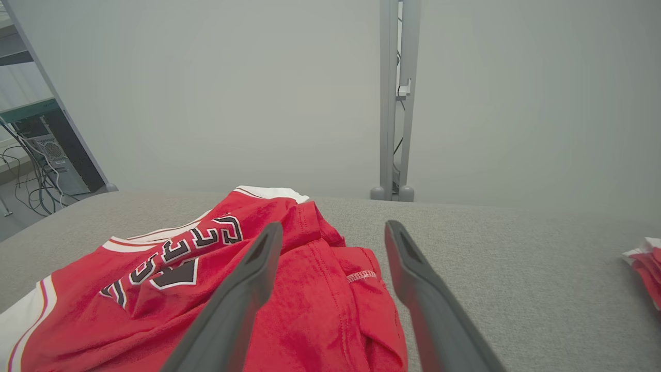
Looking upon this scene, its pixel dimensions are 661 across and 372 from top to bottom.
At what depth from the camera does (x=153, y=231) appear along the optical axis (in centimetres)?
36.9

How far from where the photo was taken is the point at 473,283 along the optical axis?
243 millimetres

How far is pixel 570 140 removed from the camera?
52.4 centimetres

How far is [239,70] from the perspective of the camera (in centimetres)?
60.2

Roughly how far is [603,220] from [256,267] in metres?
0.451

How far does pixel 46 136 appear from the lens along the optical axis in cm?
128.0

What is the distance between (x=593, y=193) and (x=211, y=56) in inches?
37.68

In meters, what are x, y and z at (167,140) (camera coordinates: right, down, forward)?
(-0.488, -0.201, 0.761)

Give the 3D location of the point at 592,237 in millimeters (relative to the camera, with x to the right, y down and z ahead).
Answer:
(313, 36, 290)

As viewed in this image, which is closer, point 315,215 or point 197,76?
point 315,215

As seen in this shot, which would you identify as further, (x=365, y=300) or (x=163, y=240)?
(x=163, y=240)

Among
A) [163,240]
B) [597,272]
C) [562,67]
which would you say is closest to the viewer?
[597,272]

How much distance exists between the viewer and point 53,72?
27.84 inches

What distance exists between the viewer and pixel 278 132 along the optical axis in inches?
26.36

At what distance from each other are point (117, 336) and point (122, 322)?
0.016 metres

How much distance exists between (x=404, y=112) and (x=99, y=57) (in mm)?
810

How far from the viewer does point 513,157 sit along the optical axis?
575 millimetres
